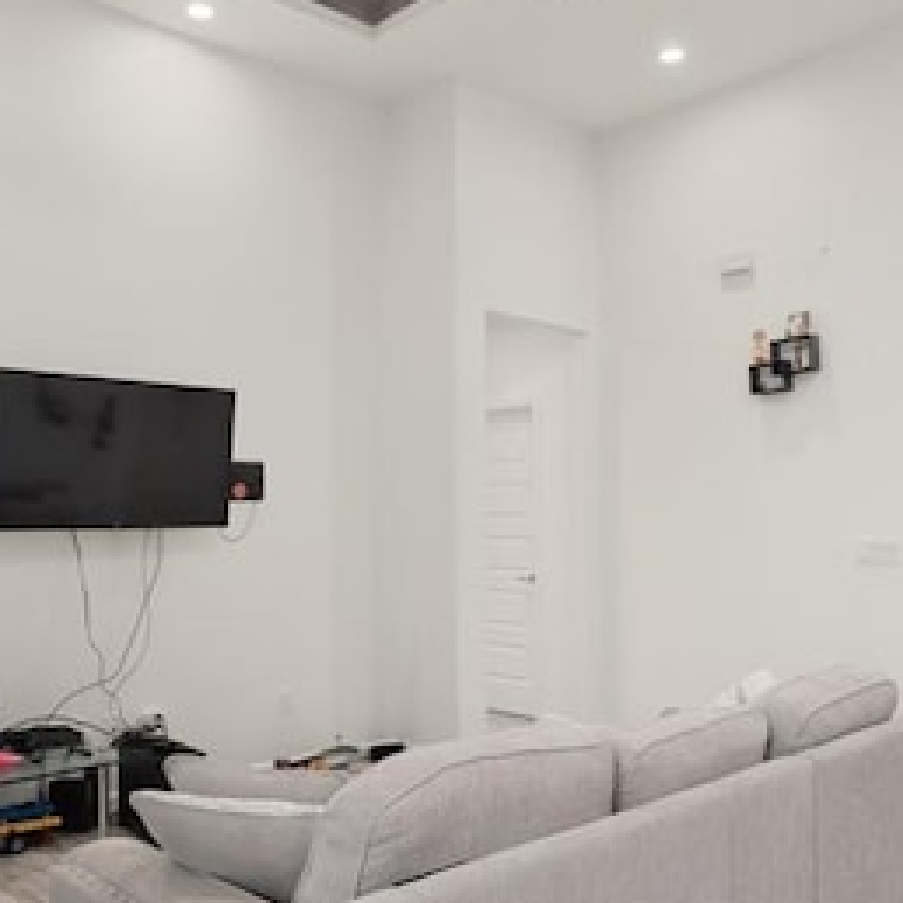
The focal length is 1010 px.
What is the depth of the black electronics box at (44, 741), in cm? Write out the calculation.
Endpoints: (2, 743), (85, 731)
Actual size ≈ 33.2 cm
Size in pixels = √((85 − 2)² + (743 − 731)²) = 84 px
Distance from the camera = focal length × actual size / size in pixels = 1010 × 33.2 / 84 = 399.2 cm
